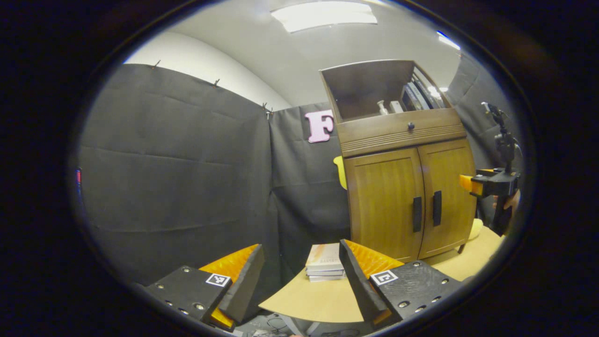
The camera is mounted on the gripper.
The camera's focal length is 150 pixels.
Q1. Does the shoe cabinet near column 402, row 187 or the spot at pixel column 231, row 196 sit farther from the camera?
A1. The spot at pixel column 231, row 196

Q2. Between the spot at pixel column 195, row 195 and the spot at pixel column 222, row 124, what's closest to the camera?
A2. The spot at pixel column 195, row 195

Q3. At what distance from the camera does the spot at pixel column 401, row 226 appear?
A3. 43.7 cm

